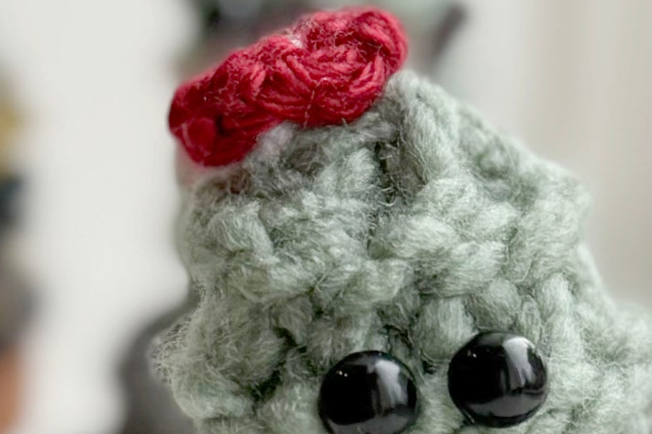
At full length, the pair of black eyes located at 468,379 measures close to 16 millimeters.
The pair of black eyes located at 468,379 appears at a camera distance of 283 millimeters.
